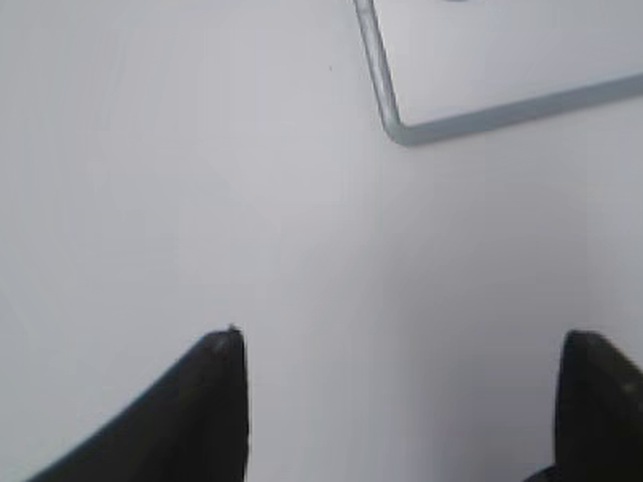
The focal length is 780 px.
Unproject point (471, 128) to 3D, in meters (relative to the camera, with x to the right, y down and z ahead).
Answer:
(0.064, -0.048, 0.327)

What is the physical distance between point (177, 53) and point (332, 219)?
0.324ft

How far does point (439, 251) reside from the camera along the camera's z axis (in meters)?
0.338

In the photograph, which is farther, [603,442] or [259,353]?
[259,353]

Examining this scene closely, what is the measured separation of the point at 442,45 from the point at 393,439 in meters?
0.172

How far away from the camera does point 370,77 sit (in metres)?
0.333

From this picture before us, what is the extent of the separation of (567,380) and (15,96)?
11.94 inches

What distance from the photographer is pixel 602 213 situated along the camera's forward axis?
331 millimetres

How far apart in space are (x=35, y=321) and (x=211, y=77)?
0.130 meters

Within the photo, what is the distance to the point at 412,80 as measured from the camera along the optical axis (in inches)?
12.93

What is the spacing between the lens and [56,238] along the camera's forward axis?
354 mm

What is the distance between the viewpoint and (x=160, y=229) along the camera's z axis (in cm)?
34.9

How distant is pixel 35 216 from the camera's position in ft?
1.161

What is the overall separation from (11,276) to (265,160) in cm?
12.1

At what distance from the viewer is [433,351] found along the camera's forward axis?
34.2 cm

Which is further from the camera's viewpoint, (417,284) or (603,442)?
(417,284)

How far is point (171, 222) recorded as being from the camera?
34.8cm

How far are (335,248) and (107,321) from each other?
0.104m

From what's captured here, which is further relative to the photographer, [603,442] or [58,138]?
[58,138]

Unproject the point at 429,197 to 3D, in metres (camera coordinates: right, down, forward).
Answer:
(0.047, -0.019, 0.337)

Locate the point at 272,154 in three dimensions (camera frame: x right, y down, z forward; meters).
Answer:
(-0.022, -0.038, 0.342)
